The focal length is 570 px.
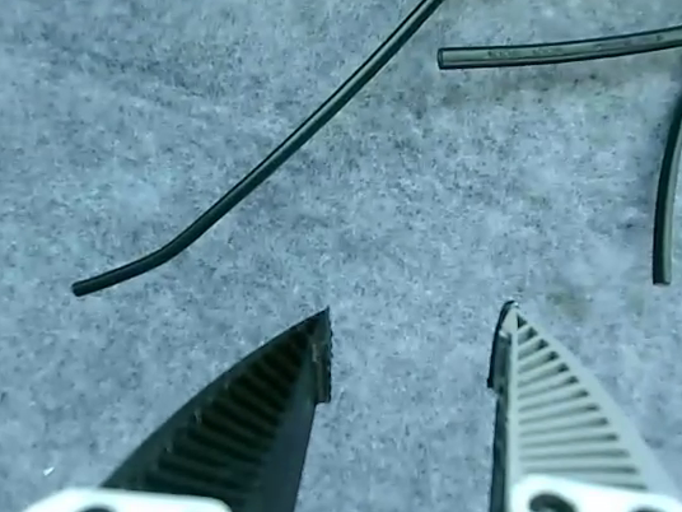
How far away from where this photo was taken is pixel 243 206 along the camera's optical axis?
153 mm

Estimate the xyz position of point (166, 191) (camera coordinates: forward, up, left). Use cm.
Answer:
(15.4, 1.7, 4.6)

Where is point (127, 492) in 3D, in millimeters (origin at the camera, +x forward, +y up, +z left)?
(79, -32, 29)

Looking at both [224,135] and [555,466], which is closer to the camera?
[555,466]

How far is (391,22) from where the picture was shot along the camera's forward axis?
153 mm

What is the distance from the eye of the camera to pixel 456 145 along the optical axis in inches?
5.95

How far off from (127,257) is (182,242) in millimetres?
17

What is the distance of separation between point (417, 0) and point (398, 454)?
0.12 metres

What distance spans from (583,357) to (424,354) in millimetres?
41

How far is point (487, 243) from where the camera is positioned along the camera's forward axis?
0.15 meters

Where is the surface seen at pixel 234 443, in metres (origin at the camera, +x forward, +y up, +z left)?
(0.091, -0.029, 0.017)

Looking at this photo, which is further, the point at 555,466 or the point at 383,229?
the point at 383,229

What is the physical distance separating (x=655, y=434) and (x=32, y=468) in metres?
0.16

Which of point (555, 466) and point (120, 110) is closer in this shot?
point (555, 466)

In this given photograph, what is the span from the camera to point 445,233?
0.492 ft

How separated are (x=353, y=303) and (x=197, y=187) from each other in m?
0.05

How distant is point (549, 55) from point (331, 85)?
0.190 ft

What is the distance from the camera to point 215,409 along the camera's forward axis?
3.83 inches

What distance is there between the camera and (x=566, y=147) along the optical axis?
0.492 ft

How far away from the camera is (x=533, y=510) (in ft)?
0.24

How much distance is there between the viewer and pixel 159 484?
0.08m
